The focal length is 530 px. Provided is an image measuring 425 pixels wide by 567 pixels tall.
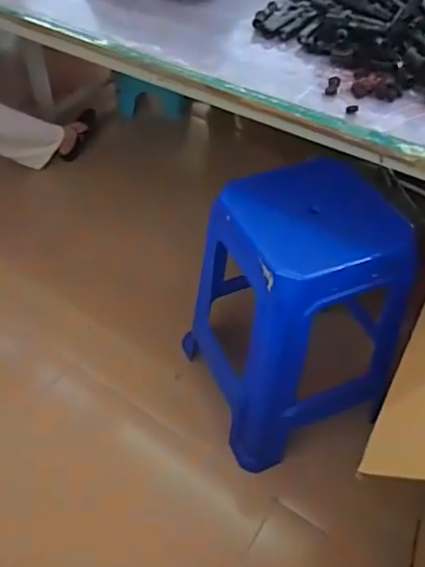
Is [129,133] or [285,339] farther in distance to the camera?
[129,133]

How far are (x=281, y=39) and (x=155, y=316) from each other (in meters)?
1.738

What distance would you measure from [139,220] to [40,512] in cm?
126.7

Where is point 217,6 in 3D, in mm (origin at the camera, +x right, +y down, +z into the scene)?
(11, -615, 1132)

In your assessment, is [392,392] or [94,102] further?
[94,102]

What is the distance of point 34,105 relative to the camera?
184.0 cm

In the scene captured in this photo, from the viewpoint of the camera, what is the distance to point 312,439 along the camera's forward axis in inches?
46.26

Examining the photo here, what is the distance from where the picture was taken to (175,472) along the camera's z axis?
114.8 cm

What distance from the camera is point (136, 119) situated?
2.170 meters

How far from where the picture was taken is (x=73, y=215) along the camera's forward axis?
2.200m

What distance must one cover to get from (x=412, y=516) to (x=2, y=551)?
1519 millimetres

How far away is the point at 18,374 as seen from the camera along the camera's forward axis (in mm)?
2108

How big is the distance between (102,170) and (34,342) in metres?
0.770

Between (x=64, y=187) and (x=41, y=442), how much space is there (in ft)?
3.416

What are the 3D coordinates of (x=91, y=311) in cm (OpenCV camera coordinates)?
(-54.4, 12.4, 235.7)

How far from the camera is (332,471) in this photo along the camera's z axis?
1.145 m

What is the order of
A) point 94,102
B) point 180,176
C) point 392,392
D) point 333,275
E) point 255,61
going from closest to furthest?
point 392,392
point 333,275
point 255,61
point 94,102
point 180,176

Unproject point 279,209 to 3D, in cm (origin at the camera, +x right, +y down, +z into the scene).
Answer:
(12.7, -14.1, 100.1)

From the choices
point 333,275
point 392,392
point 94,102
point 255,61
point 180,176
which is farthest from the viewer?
point 180,176

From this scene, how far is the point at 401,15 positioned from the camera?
3.071 feet

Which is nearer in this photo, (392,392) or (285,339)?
(392,392)

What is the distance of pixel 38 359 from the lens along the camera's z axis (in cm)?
217.8

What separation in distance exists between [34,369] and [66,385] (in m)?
0.185
